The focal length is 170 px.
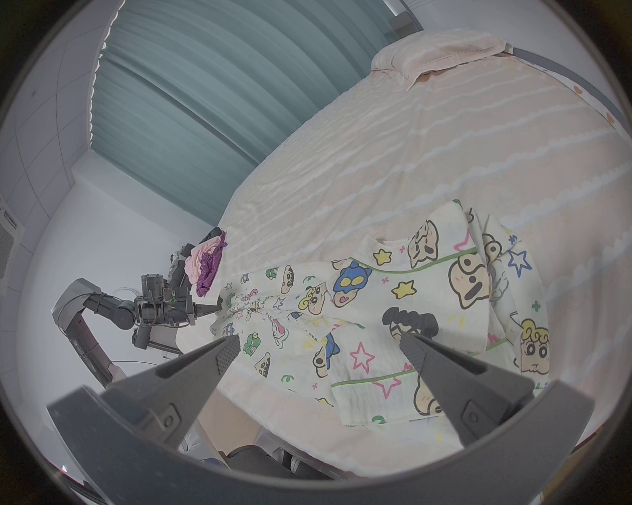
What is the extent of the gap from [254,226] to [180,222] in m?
2.50

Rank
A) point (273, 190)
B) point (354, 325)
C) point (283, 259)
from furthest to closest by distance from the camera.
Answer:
point (273, 190) → point (283, 259) → point (354, 325)

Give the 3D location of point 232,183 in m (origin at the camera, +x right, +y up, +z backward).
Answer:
(-0.996, 0.834, -1.845)

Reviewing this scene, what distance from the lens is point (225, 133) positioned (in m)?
1.31

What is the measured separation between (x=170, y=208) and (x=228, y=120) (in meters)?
1.76

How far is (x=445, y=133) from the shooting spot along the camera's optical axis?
0.658 feet

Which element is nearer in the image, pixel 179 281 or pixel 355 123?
pixel 355 123

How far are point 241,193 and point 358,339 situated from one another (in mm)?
1314

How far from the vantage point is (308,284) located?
0.27 m

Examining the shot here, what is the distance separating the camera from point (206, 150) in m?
1.45

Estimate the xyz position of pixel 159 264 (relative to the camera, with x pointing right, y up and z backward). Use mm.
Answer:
(-2420, -168, -2074)

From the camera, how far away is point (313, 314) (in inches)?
8.12

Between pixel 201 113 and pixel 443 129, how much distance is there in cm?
189.1

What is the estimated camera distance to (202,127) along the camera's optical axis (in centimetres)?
122.3

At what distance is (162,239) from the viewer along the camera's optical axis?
208.8cm

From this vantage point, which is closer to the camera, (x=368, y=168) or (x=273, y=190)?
(x=368, y=168)

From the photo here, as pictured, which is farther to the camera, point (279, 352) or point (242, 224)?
point (242, 224)

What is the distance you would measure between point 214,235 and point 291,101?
1201 millimetres

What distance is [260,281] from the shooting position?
36.9cm

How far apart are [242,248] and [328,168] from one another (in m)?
0.40

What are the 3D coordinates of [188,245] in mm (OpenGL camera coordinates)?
(-1961, 127, -2250)

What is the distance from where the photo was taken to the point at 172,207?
6.910ft

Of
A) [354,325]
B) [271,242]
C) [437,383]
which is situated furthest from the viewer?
[271,242]
